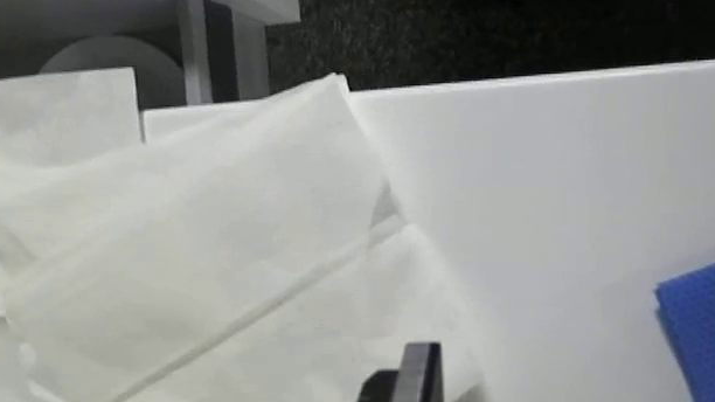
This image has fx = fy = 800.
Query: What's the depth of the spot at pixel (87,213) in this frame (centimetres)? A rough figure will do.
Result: Around 41 cm
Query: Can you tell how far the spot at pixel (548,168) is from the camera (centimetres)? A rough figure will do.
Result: Around 33 cm
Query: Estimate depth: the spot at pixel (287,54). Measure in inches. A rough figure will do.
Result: Around 54 in
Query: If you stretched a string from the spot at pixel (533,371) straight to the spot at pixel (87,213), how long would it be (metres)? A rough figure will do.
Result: Around 0.23 m
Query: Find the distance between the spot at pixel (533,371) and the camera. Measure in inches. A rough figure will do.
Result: Around 13 in
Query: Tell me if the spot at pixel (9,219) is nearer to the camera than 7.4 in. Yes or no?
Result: No
